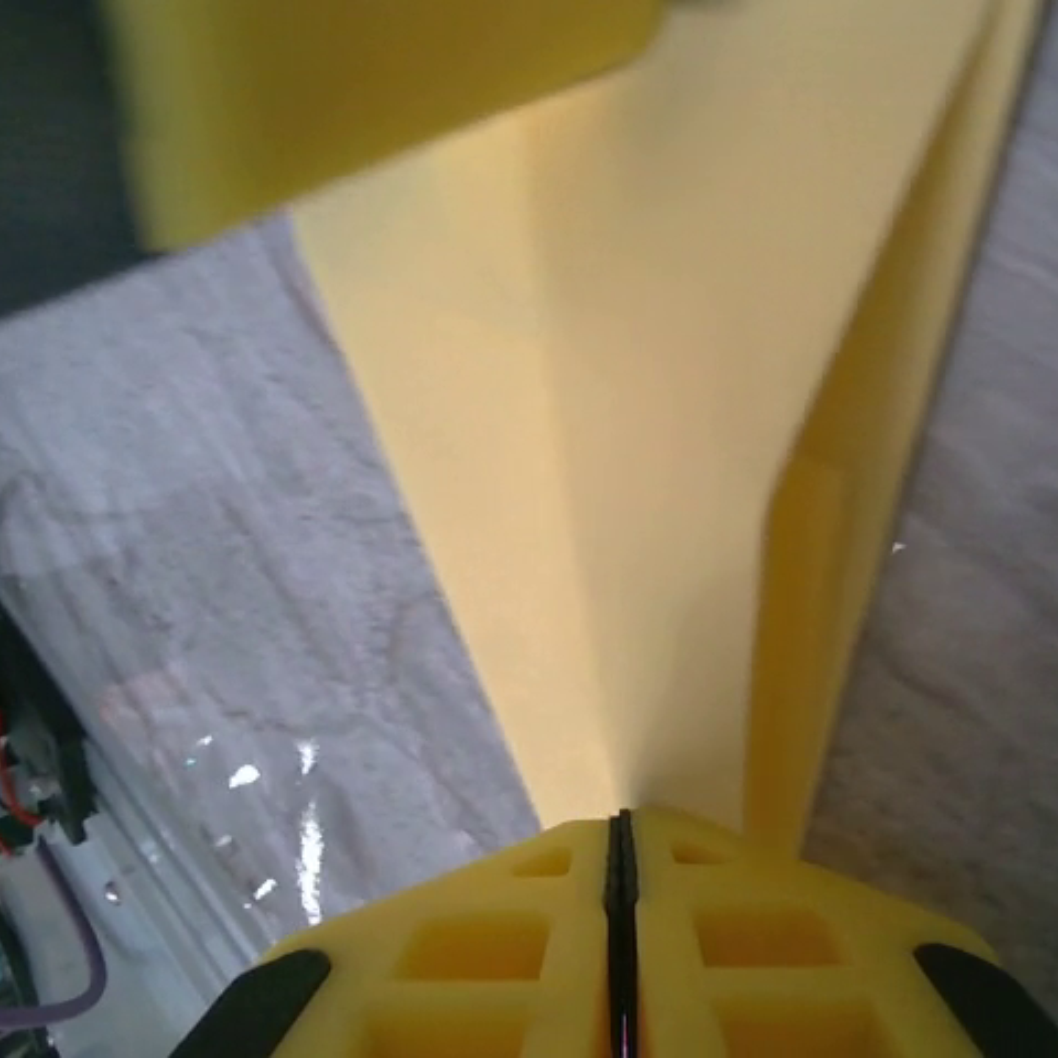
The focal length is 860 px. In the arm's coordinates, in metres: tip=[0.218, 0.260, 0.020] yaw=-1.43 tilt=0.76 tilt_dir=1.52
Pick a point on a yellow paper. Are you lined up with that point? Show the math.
Yellow paper: pixel (594, 298)
Going straight down, the gripper lands at: (663, 826)
Gap right in the image ≈ -0.008 m
Gap up in the image ≈ 0.058 m
Image right, in the arm's axes = (cos(yaw), sin(yaw)) = (cos(-1.43), sin(-1.43)) = (0.140, -0.990)
Image up, in the arm's axes = (-sin(yaw), cos(yaw)) = (0.990, 0.140)
Move = gap right × image right + gap up × image up = -0.008 × (0.140, -0.990) + 0.058 × (0.990, 0.140) = (0.056, 0.016) m
Goal = tip + move = (0.218, 0.260) + (0.056, 0.016) = (0.274, 0.276) m
Length of the move = √(0.056² + 0.016²) = 0.058 m
Lined up (within 0.02 m)? 0.058 ≥ 0.02, so no
